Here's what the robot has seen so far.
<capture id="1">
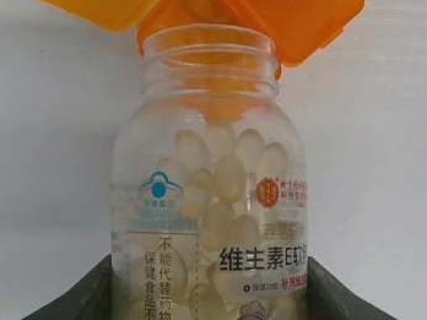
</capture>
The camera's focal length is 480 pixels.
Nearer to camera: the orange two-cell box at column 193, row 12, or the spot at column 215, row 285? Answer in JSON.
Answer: {"result": "spot at column 215, row 285"}
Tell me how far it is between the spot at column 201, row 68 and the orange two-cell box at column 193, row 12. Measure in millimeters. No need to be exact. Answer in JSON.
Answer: {"result_mm": 34}
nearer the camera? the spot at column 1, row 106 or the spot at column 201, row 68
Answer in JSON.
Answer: {"result": "spot at column 201, row 68"}
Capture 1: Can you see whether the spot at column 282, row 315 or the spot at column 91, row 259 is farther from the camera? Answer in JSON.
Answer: {"result": "spot at column 91, row 259"}
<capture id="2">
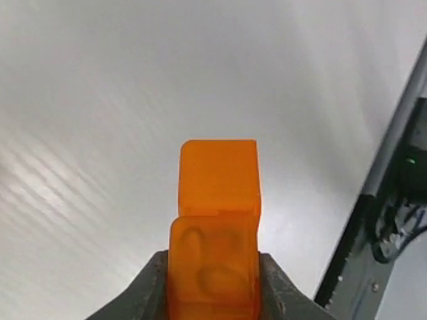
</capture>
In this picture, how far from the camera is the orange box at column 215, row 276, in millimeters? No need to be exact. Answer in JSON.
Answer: {"result_mm": 118}
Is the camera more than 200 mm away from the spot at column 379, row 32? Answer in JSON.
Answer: {"result": true}
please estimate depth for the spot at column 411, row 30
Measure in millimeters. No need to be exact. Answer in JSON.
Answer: {"result_mm": 541}
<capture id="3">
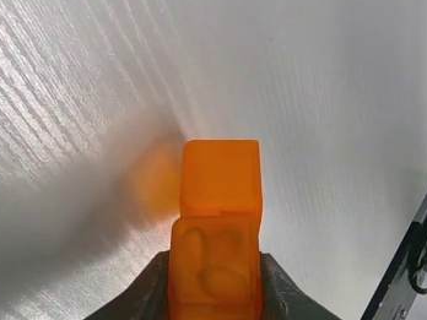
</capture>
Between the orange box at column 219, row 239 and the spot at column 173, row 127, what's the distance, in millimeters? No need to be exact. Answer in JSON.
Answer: {"result_mm": 47}
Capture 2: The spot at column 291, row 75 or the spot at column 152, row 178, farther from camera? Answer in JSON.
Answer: {"result": "spot at column 291, row 75"}
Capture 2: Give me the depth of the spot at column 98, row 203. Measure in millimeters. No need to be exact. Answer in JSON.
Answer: {"result_mm": 224}
